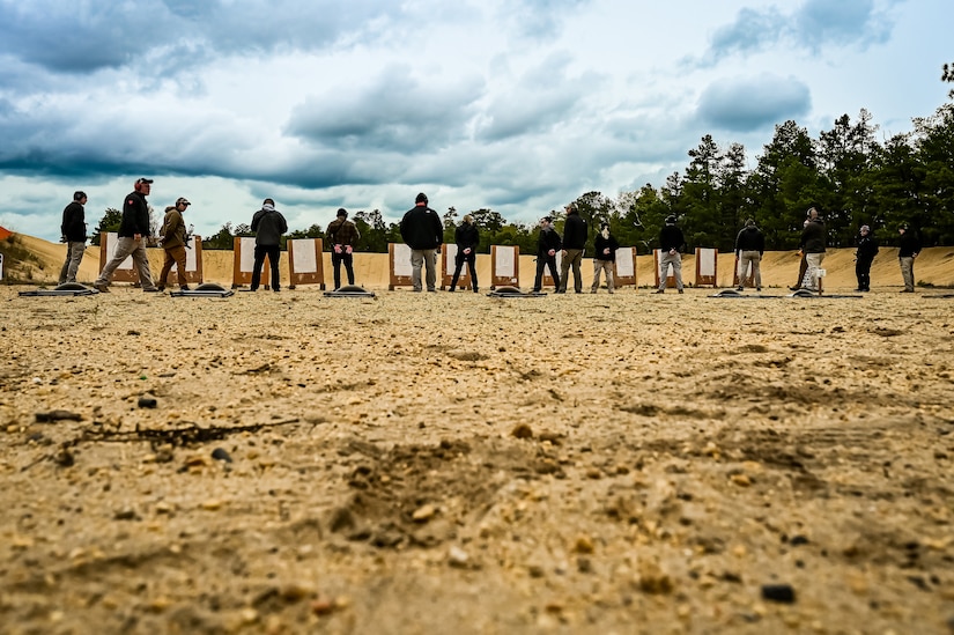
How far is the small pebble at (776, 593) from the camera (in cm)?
172.7
